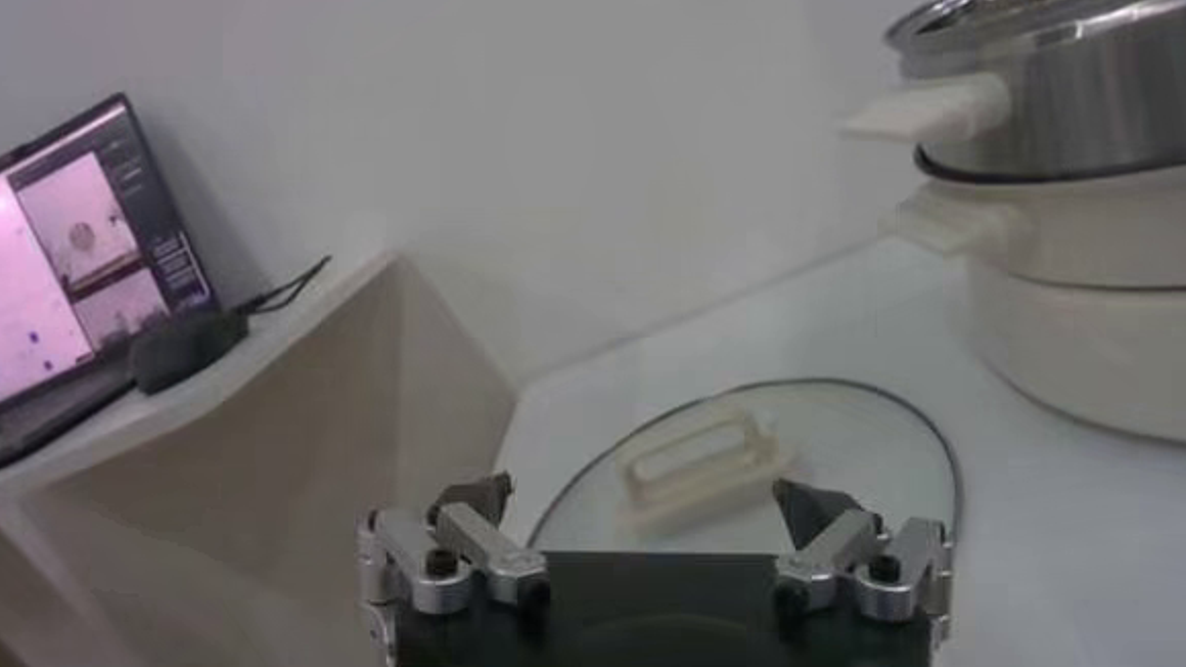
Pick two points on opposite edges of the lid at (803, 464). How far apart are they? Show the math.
Actual size ≈ 27.2 cm
Endpoints: (563, 491), (949, 448)
Size in pixels = sqrt((949 - 563)^2 + (491 - 448)^2) = 388 px
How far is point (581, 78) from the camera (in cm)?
66.0
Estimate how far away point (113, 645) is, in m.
0.982
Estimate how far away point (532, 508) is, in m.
0.529
